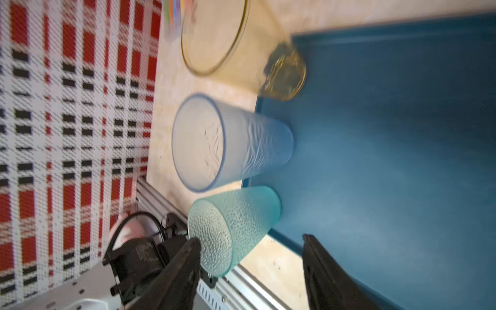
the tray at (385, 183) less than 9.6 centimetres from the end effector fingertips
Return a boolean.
False
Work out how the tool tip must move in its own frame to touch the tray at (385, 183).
Right by 14.6 centimetres, then down by 2.4 centimetres, then forward by 9.4 centimetres
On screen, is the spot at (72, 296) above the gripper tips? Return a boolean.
False
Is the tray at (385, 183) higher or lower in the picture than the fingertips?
Higher
